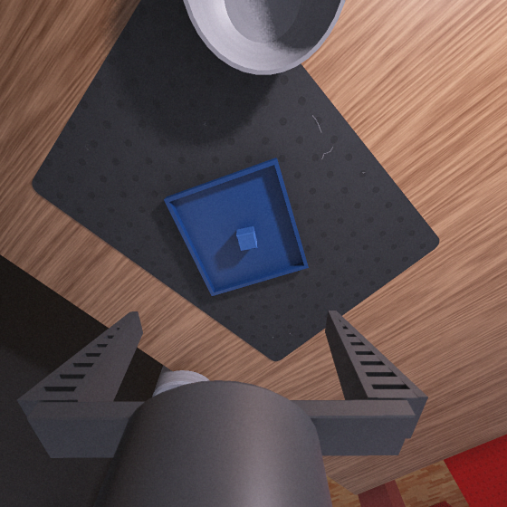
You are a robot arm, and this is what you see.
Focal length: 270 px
Q1. to point at the point at <480, 100> how must the gripper move in left right and up down
Measure in cm. A rough figure will do.
A1. right 22, up 11

Q2. to point at the point at <433, 91> how must the gripper move in left right and up down
Measure in cm. A rough figure will do.
A2. right 17, up 11

Q3. Tell me whether the jaws would still fall short of the block located at <246, 238> once pushed 20 cm along their axis. (yes/no)
A3. No

